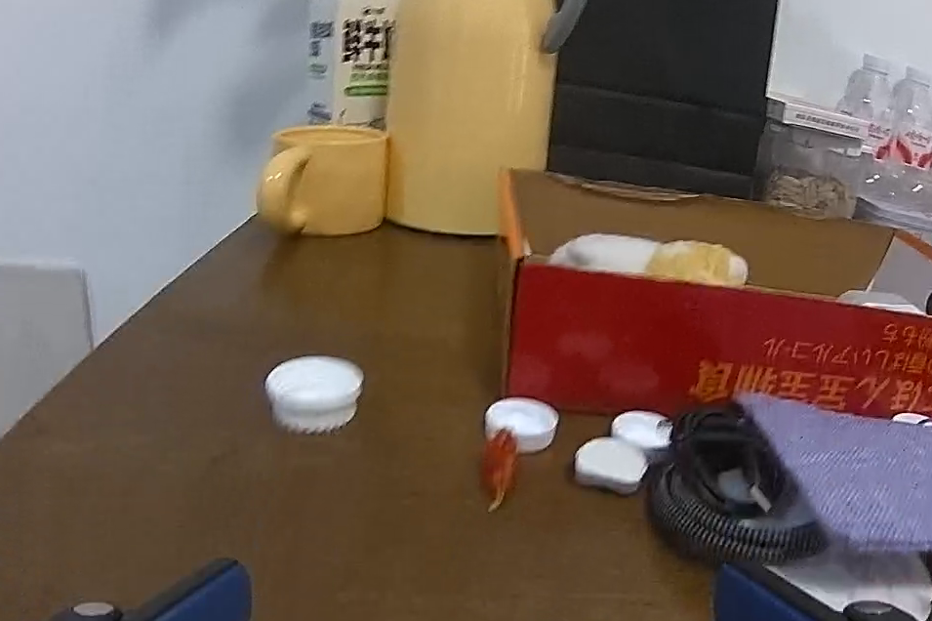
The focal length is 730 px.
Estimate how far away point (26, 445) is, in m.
0.270
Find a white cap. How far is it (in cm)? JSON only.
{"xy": [311, 395], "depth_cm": 29.8}
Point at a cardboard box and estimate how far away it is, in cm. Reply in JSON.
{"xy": [587, 343], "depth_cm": 31.5}
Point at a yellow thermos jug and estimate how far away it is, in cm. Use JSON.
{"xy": [479, 29], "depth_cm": 50.9}
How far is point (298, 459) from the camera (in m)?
0.285
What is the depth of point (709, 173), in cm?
68.2
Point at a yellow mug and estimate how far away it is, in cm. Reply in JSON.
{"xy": [322, 184], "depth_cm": 53.7}
